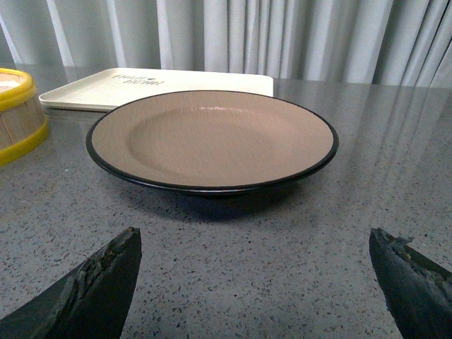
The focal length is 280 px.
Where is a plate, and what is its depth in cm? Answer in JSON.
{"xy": [215, 143], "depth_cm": 29.8}
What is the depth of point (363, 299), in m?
0.162
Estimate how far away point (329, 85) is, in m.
0.622
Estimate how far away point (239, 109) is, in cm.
33.4
